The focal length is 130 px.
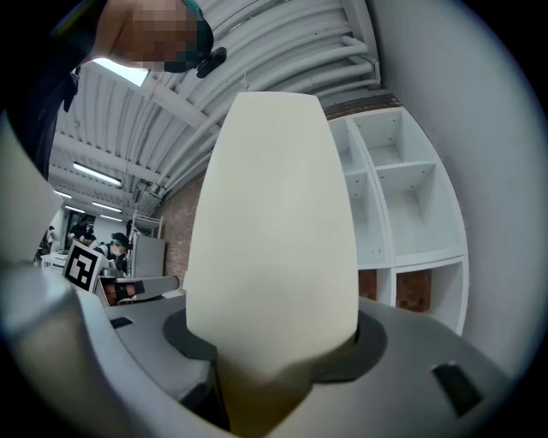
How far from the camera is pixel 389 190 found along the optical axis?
0.475 metres

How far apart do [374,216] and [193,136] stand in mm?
1747

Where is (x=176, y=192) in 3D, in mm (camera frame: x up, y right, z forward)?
(560, -2057, 2320)

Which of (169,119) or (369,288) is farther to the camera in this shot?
(169,119)

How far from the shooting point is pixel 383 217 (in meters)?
0.333

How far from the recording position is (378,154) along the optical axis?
589 mm

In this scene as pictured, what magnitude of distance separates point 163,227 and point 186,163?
1.636 meters

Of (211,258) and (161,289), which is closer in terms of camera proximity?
(211,258)

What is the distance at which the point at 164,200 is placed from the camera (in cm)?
275.6

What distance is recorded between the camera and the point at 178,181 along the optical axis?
1.933 metres

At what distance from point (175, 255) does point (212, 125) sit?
6.105 feet

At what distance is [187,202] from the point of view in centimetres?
180.5

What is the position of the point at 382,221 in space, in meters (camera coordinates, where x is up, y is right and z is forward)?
(-0.008, 0.333, 0.333)

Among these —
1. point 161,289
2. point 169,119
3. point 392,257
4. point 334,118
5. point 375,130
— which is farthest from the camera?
point 169,119

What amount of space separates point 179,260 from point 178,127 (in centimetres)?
193.4

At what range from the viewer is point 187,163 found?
1.569m

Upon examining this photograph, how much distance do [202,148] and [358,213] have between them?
5.688 ft

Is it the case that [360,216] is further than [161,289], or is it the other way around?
[360,216]

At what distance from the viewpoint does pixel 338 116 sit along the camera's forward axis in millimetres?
868

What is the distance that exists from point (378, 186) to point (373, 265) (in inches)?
10.08

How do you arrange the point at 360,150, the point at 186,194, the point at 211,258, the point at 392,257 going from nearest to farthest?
1. the point at 211,258
2. the point at 392,257
3. the point at 360,150
4. the point at 186,194

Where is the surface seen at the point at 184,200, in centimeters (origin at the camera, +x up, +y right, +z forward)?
(30.3, -151.3, 191.1)

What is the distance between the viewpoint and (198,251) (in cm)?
5.4
